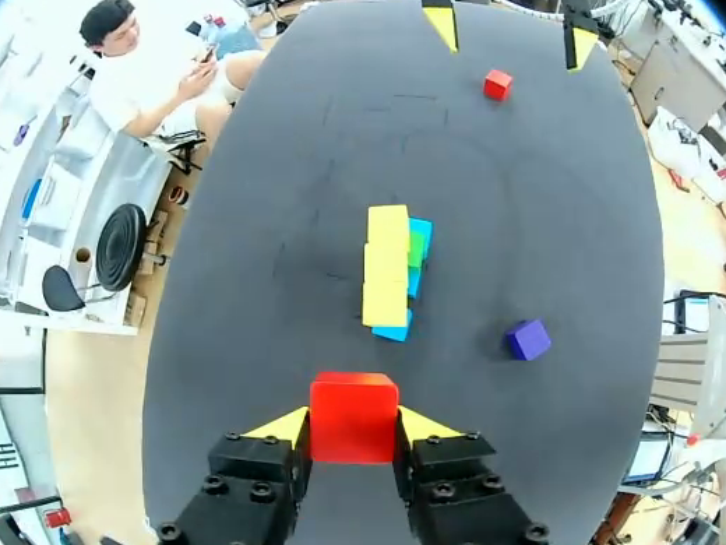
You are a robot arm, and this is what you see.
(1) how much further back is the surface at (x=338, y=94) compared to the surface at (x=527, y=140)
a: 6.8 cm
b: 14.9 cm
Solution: a: 6.8 cm
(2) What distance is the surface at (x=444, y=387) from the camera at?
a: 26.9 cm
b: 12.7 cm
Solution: a: 26.9 cm
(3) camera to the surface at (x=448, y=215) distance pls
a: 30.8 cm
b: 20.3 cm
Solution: a: 30.8 cm
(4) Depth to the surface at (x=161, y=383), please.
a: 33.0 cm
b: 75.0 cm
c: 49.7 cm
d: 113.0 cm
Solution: a: 33.0 cm
